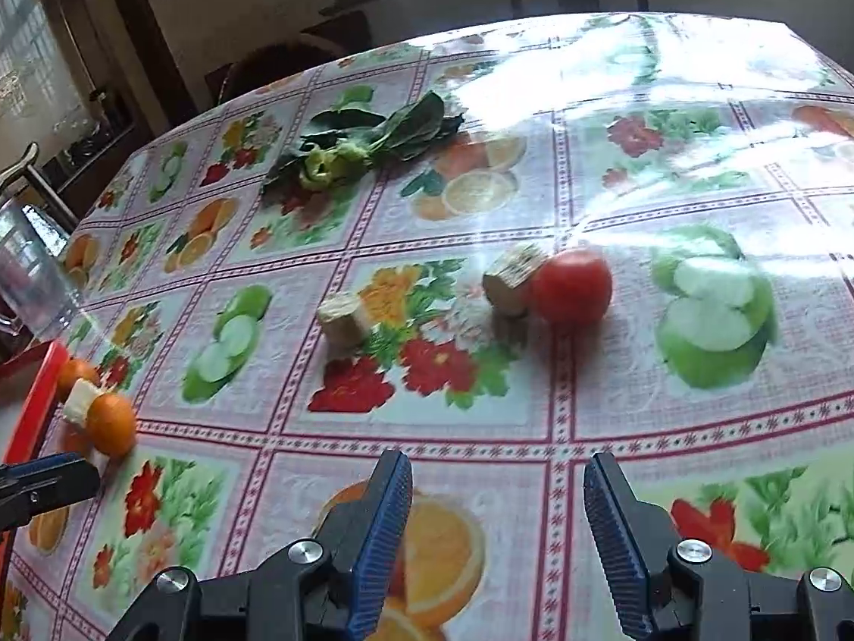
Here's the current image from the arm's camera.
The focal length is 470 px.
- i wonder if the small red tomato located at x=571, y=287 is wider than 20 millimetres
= yep
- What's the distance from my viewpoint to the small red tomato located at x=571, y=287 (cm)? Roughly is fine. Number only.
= 18
